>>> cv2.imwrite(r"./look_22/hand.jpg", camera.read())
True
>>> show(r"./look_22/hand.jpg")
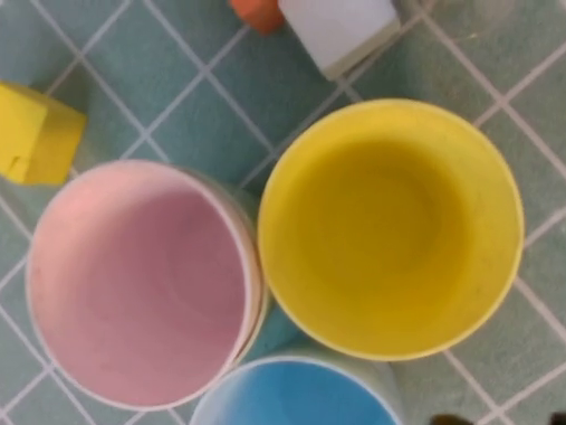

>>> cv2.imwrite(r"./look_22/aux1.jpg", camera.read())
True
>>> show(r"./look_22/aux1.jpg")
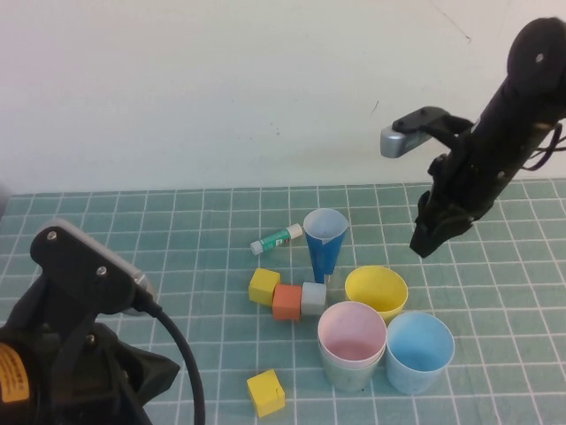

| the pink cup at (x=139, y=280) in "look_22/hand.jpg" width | 7.6 cm |
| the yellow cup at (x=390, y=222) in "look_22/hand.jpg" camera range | 28.0 cm |
